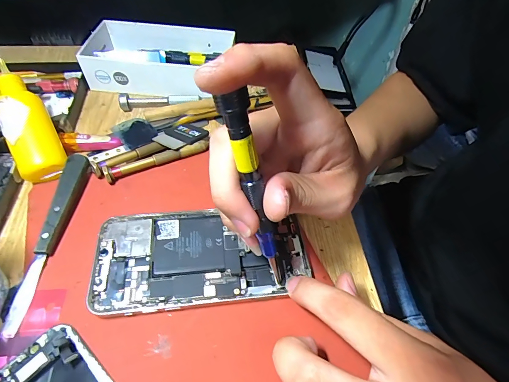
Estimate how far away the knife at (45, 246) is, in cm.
22.2
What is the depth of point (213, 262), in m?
0.213
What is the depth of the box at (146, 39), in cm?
34.6
